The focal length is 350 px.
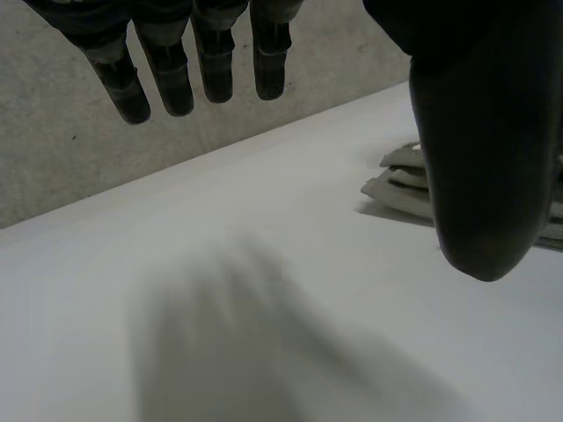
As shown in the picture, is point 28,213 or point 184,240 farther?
point 28,213

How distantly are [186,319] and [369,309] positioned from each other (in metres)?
0.14

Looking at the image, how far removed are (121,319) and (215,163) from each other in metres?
0.37

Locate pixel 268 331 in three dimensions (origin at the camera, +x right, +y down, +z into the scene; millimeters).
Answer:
(-9, 82, 239)

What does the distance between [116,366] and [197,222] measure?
19.8cm

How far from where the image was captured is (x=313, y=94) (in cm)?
75.5

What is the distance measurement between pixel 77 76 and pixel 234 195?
0.34 m

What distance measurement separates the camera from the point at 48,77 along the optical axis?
20.89 inches

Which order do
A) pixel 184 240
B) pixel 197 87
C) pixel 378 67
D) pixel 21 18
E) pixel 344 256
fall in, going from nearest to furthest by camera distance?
pixel 344 256 < pixel 184 240 < pixel 21 18 < pixel 197 87 < pixel 378 67

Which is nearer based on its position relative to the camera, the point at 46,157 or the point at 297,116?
the point at 46,157

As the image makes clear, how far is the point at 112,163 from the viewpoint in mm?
603

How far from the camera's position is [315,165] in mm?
488

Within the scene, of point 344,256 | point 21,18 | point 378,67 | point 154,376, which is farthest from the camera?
point 378,67

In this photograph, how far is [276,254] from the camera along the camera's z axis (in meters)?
0.32

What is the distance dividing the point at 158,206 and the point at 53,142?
0.769 ft

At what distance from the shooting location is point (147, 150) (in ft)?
2.05

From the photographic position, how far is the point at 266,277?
0.960 ft

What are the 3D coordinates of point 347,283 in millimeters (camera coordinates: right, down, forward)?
(50, 53, 265)

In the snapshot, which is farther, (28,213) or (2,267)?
(28,213)

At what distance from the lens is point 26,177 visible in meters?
0.55

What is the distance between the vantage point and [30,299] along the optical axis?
34.8 cm

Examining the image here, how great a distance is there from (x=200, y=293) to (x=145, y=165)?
41.4 cm

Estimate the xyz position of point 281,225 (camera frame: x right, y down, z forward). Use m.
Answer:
(-0.001, 0.012, 0.363)
